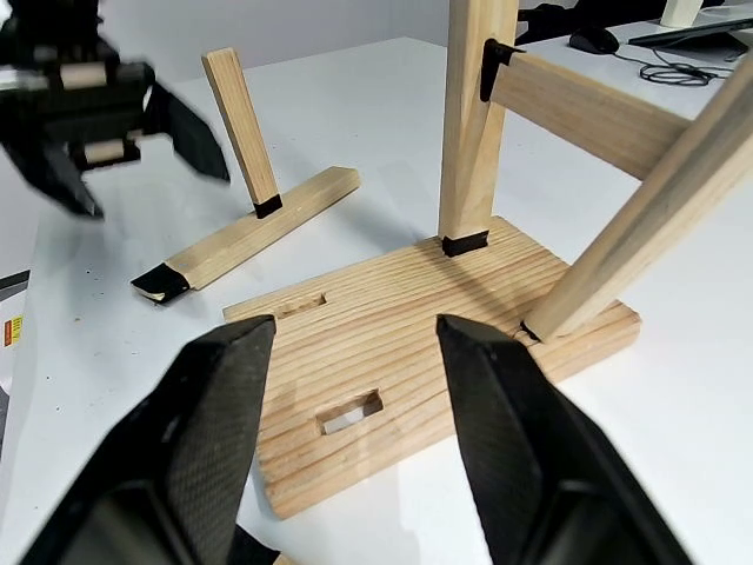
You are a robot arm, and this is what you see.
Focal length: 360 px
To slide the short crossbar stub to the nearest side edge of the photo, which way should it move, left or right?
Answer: Left
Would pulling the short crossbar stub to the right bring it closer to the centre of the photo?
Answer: Yes
